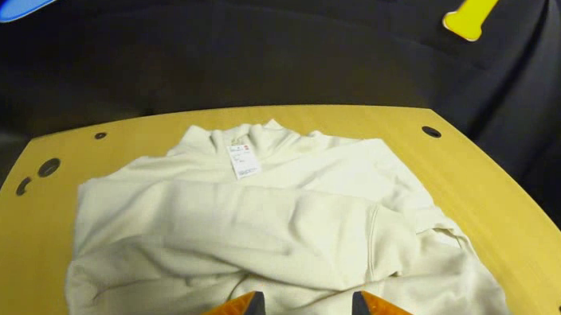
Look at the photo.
Next: point (284,96) or point (115,259), which is closer to the camera?
Point (115,259) is closer.
Next: point (194,307) or point (280,160), which is closer to the camera?
Point (194,307) is closer.
Next: point (127,208) or point (226,294), which is closer to the camera?
Point (226,294) is closer.
Roughly how far is point (402,173) from point (127,208) in the actual scene?
My estimate is 412 mm.
please estimate depth for point (402,173)
Its depth is about 391 mm.
If you stretched a string from point (194,307) straight to point (284,96), how long would it be?
~466 mm
